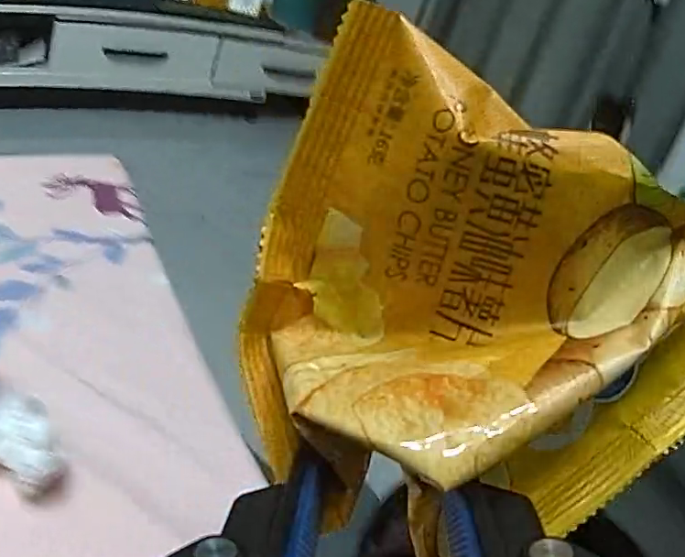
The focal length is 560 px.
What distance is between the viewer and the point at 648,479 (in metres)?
0.673

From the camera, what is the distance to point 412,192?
0.362ft

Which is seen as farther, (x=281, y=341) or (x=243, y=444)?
(x=243, y=444)

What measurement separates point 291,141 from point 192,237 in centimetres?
87.5

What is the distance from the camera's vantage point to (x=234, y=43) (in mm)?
1882

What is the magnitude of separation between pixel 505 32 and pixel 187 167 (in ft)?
5.159

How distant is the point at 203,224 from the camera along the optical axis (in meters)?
1.355

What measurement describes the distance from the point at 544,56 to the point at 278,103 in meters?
1.123

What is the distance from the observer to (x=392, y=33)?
10.6 centimetres

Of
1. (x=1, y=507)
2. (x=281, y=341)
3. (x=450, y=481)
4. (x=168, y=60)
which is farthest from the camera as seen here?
(x=168, y=60)

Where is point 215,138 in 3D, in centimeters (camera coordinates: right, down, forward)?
(-43.5, -47.8, 185.3)

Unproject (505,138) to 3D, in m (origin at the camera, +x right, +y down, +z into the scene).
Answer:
(0.031, -0.027, 0.103)

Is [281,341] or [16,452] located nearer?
[281,341]

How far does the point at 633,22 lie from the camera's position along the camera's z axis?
5.799 feet

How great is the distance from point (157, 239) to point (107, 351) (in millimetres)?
934

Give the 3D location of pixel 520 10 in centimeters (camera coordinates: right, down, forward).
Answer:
(76.8, -120.1, 221.1)

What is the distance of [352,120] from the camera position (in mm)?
111

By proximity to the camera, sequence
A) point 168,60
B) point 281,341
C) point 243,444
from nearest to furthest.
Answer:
point 281,341
point 243,444
point 168,60

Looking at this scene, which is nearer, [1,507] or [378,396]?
[378,396]

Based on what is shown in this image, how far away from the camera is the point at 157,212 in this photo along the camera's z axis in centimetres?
133.5

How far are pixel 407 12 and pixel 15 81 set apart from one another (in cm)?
176.4

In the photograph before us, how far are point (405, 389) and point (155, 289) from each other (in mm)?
351

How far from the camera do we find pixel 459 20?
249.5 cm
